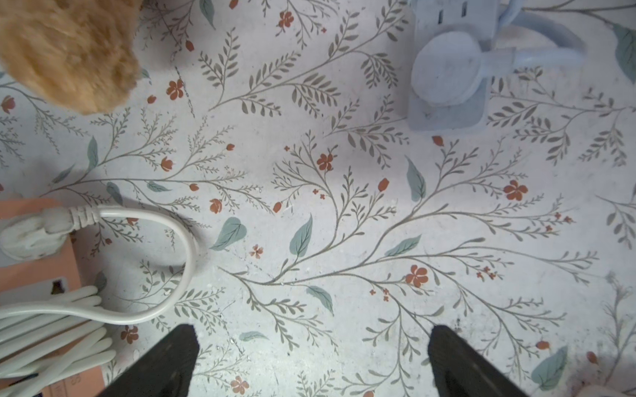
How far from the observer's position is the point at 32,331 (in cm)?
16.2

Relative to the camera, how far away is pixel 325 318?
0.198m

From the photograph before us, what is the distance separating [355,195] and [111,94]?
166mm

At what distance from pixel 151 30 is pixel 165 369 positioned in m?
0.257

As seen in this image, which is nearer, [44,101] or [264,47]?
[264,47]

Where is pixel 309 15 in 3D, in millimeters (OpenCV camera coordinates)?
(-7, -139, 203)

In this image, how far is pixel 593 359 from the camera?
0.583 ft

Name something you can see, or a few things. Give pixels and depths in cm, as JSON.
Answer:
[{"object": "blue power strip", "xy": [449, 58], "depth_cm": 13.7}]

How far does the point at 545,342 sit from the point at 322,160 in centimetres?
20.4

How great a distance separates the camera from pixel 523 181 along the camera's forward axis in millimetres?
184

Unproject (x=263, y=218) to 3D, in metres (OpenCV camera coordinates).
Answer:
(-0.045, 0.016, 0.204)

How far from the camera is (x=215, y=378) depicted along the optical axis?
20.5cm

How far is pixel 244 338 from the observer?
0.204m

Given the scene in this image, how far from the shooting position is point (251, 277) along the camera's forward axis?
205mm

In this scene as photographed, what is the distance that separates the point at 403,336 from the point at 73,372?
0.794 ft

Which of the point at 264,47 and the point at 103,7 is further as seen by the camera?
the point at 264,47

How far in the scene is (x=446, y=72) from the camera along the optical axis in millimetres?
139

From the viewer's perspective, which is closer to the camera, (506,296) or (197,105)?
(506,296)
